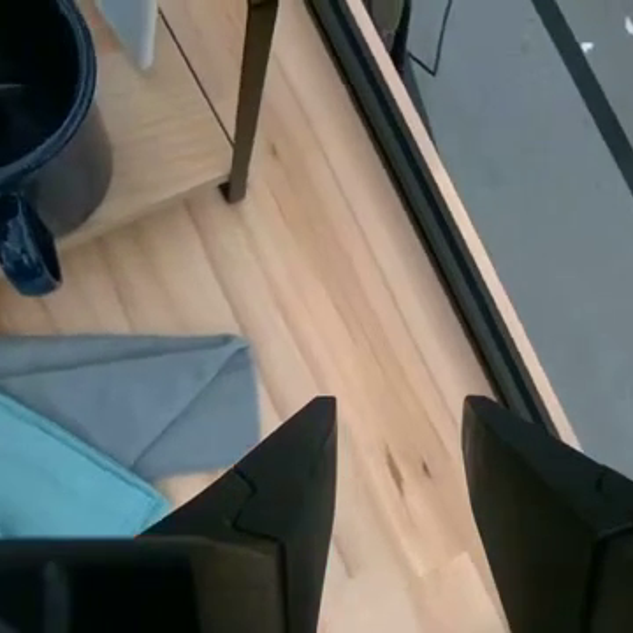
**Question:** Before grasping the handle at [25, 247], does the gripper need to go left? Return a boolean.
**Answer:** True

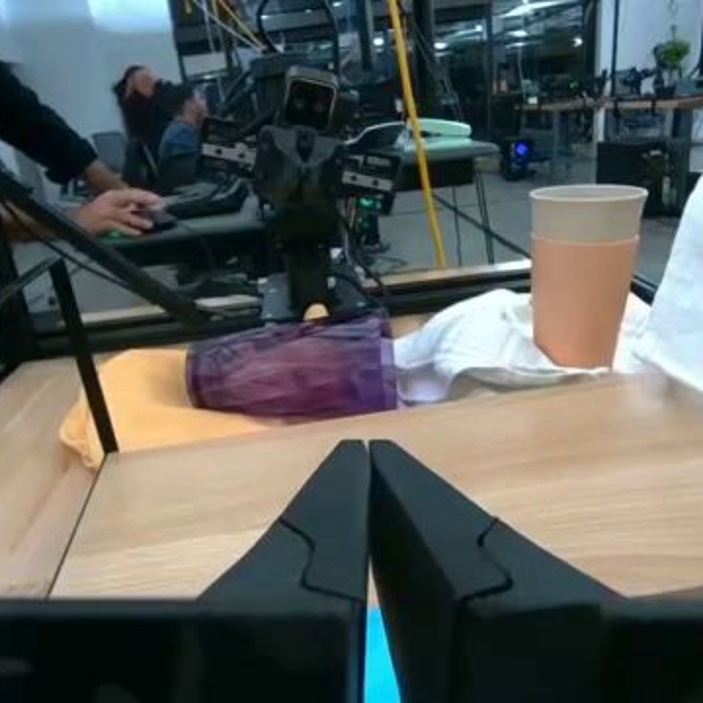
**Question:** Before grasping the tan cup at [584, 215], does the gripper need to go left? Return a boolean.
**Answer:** False

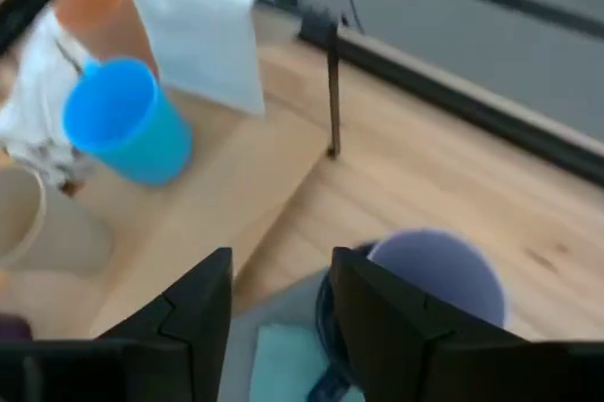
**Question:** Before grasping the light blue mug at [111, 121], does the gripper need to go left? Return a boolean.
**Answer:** True

